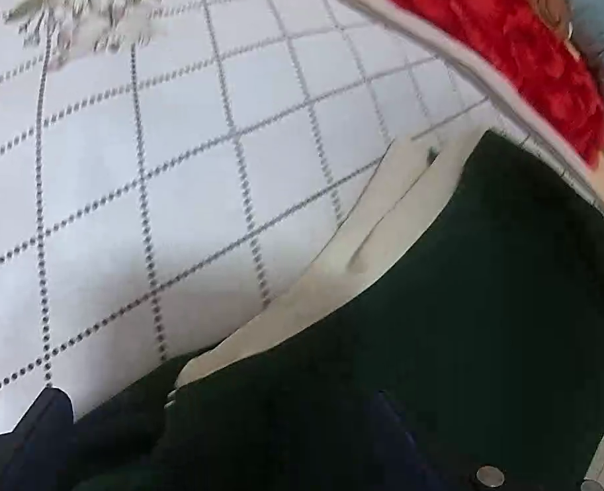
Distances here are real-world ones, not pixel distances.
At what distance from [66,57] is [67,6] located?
5.6cm

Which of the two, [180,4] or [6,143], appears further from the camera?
[180,4]

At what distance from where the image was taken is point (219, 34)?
0.780ft

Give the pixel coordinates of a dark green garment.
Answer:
[446,358]

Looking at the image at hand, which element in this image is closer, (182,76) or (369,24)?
(182,76)

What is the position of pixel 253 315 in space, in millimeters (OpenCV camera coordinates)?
(-23, 33, 189)

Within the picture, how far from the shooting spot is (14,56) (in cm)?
17.9

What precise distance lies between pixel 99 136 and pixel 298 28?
0.550 feet

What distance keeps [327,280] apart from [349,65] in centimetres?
16.1

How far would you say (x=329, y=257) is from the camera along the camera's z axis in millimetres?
218

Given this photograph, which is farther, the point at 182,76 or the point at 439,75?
the point at 439,75

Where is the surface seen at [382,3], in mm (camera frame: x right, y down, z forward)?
(89, -230, 339)

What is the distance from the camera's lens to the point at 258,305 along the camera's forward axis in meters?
0.191

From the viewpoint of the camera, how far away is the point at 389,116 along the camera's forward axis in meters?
0.272

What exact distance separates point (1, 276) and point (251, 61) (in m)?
0.189

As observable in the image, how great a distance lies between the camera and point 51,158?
16.8 cm

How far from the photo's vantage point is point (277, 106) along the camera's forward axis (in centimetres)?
23.1

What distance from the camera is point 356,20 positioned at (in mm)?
304

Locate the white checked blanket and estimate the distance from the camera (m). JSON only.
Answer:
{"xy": [82, 159], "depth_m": 0.174}
